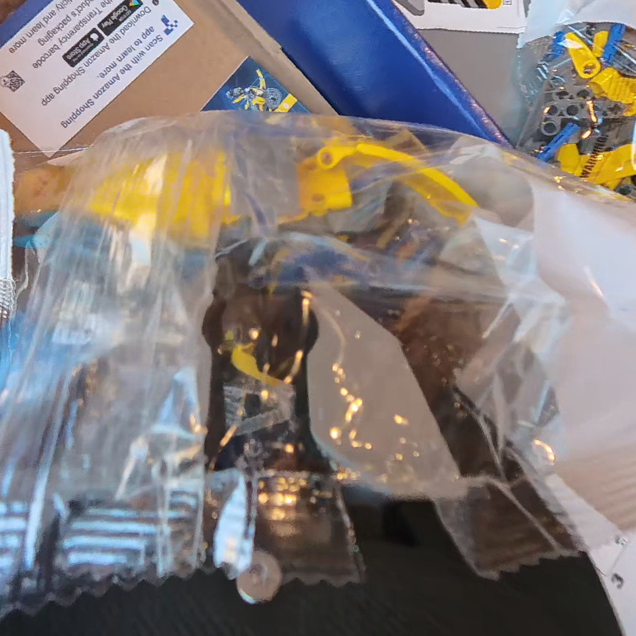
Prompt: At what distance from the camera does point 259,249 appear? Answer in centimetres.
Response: 8.5 cm

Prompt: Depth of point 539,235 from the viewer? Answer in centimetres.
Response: 8.6 cm

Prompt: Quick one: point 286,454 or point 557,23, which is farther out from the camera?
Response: point 557,23

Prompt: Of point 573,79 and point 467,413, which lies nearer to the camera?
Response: point 467,413

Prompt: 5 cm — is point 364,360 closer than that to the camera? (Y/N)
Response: N

